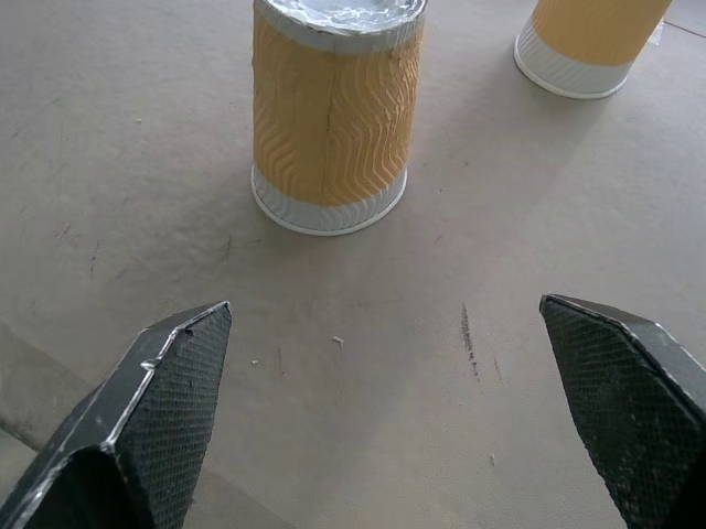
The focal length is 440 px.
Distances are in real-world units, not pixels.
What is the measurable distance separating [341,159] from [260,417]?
9.6cm

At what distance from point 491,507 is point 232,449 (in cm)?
8.6

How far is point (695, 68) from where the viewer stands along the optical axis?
0.845ft

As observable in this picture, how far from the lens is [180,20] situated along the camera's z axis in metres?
0.250

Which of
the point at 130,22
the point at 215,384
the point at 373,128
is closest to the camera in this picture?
the point at 215,384

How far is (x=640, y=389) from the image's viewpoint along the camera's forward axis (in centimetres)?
6.8

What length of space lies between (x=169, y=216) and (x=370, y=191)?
8.6cm

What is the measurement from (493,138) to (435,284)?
0.094 metres

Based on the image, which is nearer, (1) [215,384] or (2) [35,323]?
(1) [215,384]

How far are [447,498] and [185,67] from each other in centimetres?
23.6

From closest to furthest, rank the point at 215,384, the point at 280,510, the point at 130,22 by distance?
the point at 215,384
the point at 280,510
the point at 130,22

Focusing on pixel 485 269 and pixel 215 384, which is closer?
pixel 215 384

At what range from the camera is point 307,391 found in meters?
0.152

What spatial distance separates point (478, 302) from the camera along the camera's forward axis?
0.572ft

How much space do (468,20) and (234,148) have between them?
0.174 m

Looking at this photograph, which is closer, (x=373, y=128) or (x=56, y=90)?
(x=373, y=128)

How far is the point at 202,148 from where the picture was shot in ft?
0.667

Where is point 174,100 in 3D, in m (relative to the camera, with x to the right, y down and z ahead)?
(-0.088, -0.084, 0.218)

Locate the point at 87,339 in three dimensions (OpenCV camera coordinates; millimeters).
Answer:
(-94, 27, 154)

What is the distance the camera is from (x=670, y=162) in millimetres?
220

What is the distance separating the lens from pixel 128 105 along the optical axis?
21.4cm

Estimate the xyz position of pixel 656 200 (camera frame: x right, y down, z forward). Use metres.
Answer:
(0.150, -0.032, 0.207)

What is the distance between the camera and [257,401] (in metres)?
0.149
